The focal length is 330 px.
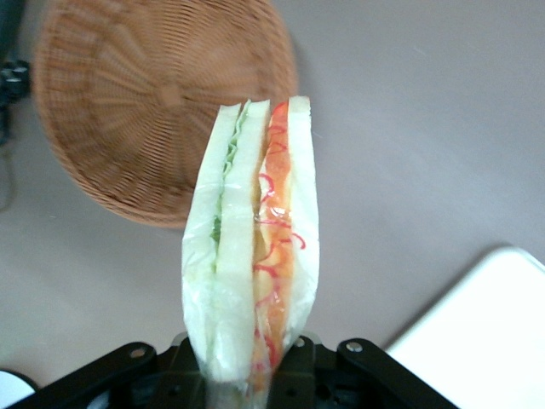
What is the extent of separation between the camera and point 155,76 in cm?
38.9

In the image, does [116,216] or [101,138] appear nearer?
[101,138]

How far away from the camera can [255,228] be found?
11.9 cm

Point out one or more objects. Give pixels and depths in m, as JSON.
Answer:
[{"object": "sandwich", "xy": [253, 273], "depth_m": 0.111}, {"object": "tray", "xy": [485, 341], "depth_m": 0.420}, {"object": "basket", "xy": [152, 101], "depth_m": 0.396}]

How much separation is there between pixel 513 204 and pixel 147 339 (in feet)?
1.712

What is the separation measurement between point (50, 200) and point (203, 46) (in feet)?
0.993

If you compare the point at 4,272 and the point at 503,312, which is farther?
the point at 4,272

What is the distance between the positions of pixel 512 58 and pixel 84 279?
60.7 centimetres

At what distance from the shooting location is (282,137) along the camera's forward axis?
0.475ft

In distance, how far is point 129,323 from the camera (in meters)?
0.490

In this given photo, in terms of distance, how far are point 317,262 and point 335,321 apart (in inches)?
14.08

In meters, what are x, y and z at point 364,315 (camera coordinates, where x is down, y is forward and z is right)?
(0.142, 0.438, 0.118)

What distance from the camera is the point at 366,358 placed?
0.344 feet

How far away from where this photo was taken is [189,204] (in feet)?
1.291

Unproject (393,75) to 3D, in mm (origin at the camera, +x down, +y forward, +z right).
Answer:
(-149, 366, 133)

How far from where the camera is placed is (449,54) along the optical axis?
35.4 cm

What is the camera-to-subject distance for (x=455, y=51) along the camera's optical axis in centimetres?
35.3

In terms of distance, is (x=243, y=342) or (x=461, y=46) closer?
(x=243, y=342)
